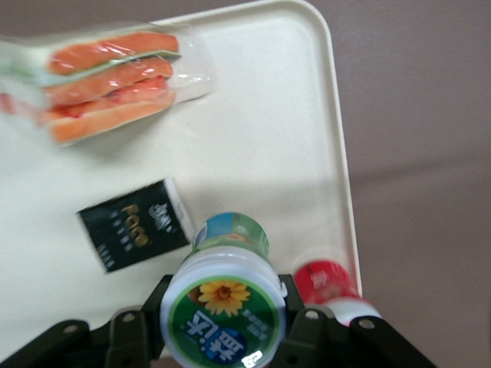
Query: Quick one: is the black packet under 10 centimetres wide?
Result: Yes
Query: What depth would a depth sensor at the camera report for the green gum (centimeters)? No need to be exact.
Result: Around 12 centimetres
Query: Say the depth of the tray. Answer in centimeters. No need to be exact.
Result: Around 23 centimetres
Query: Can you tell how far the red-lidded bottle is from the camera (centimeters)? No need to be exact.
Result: Around 22 centimetres
